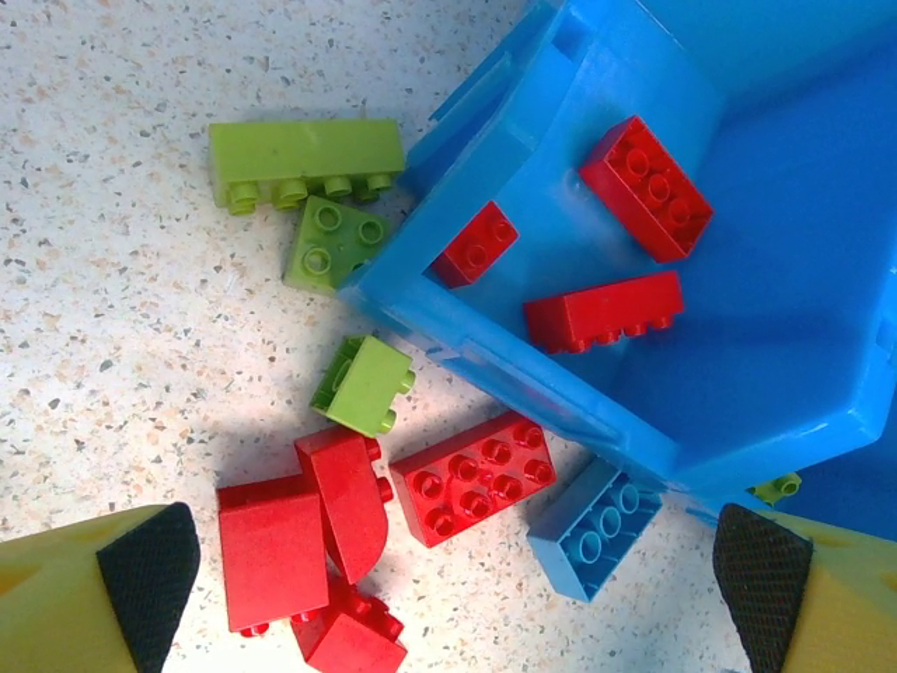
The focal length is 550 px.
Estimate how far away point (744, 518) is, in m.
0.09
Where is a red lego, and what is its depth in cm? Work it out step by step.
Pixel: (631, 171)
Edges: (602, 138), (695, 243)
Size in the image = √((695 - 602)² + (243 - 138)²) = 140 px
Real size ≈ 6.8 cm
Distance from the camera = focal length · real size / size in the image = 550 · 6.8 / 140 = 26.7 cm
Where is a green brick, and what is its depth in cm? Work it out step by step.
Pixel: (266, 161)
Edges: (212, 169), (404, 162)
Size in the image = √((404 - 212)² + (169 - 162)²) = 192 px
Real size ≈ 6.4 cm
Distance from the camera = focal length · real size / size in the image = 550 · 6.4 / 192 = 18.3 cm
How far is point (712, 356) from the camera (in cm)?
22.1
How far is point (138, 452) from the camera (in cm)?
18.5
